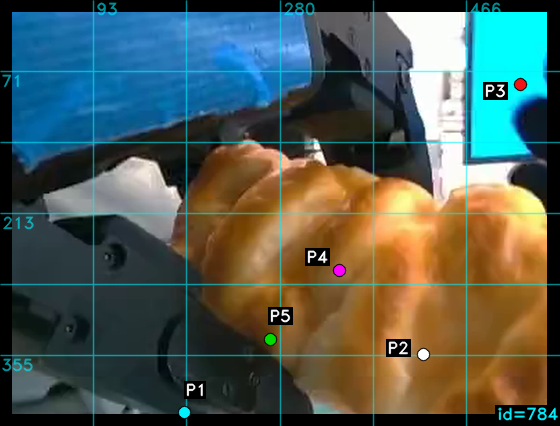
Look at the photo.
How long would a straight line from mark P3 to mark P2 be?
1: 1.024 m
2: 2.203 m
1

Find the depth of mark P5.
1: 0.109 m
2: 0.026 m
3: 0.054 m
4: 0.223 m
1

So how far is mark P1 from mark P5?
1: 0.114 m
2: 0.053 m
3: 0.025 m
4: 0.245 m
3

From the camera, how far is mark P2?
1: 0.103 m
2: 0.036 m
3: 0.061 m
1

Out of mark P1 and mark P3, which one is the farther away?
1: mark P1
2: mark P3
2

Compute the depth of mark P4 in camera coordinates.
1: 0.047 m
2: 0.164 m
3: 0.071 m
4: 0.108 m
4

